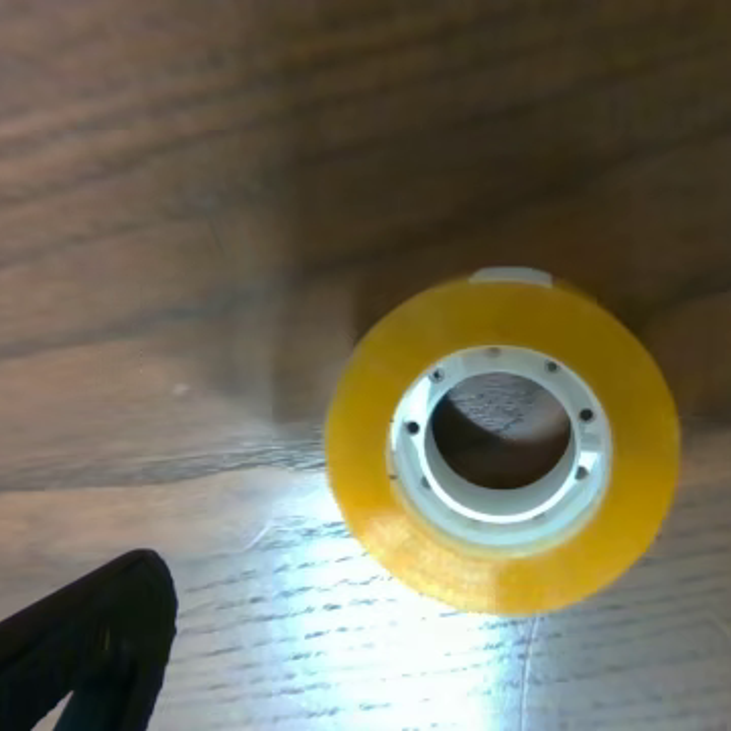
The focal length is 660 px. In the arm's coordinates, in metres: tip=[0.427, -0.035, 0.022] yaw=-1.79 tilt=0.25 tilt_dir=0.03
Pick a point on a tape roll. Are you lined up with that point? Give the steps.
Tape roll: at (510, 551)
Going straight down, the gripper lands at: (465, 562)
Gap right in the picture ≈ 0.007 m
Gap up in the picture ≈ 0.002 m
Picture right, in the arm's axes = (cos(yaw), sin(yaw)) = (cos(-1.79), sin(-1.79)) = (-0.217, -0.976)
Picture up, in the arm's axes = (-sin(yaw), cos(yaw)) = (0.976, -0.217)
Move = gap right · picture right + gap up · picture up = 0.007 · (-0.217, -0.976) + 0.002 · (0.976, -0.217) = (0.000, -0.007) m
New position = tip + move = (0.427, -0.035) + (0.000, -0.007) = (0.427, -0.042) m
Distance to move = √(0.000² + (-0.007)²) = 0.007 m
Lined up (within 0.02 m)? 0.007 < 0.02, so yes
